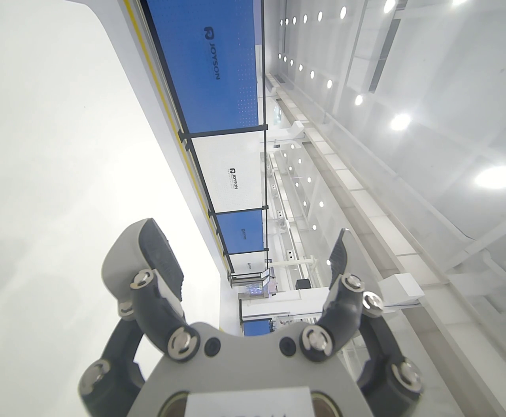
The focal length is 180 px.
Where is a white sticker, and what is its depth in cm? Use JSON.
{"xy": [280, 401], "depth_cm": 4.6}
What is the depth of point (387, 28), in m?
2.42
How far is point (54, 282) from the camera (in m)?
0.18
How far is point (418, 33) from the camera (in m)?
2.07
